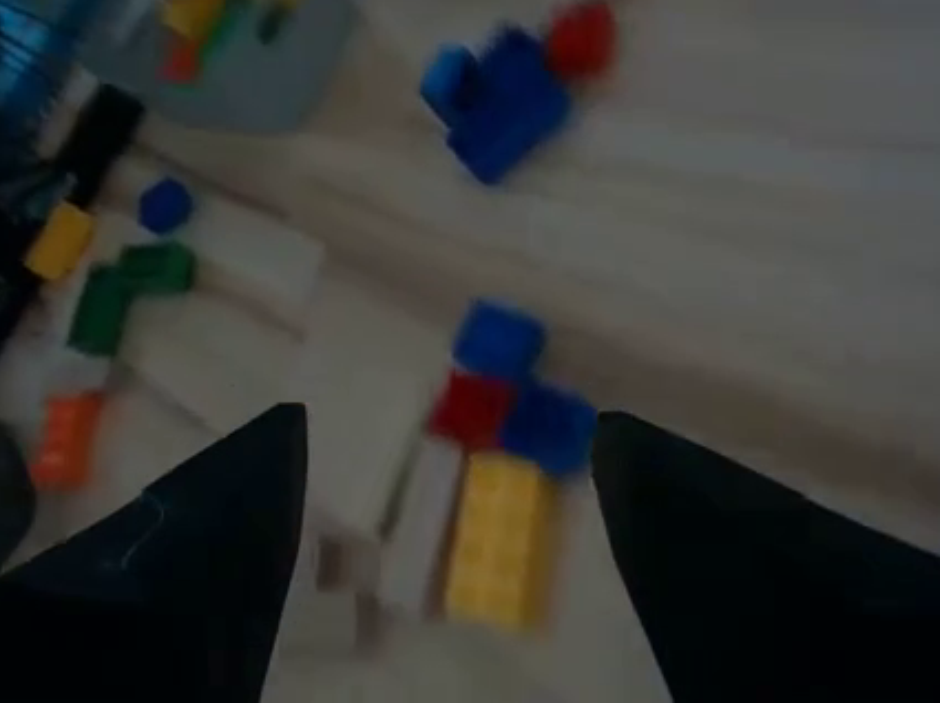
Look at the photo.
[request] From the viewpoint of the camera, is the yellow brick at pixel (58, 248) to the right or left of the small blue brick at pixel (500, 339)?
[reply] left
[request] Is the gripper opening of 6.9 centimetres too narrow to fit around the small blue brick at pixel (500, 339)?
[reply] no
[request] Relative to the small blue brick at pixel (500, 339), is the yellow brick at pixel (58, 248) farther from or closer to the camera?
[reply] farther
